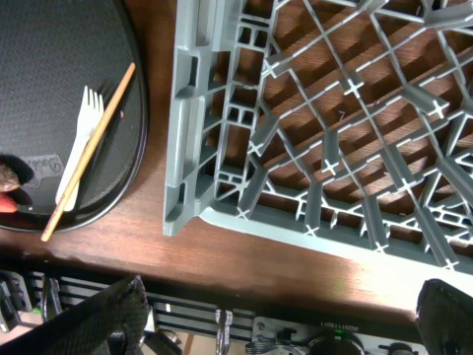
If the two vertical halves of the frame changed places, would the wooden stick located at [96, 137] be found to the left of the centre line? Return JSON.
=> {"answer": "no"}
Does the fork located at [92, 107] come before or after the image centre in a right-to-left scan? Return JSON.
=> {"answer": "after"}
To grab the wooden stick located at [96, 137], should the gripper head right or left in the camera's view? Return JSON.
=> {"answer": "left"}
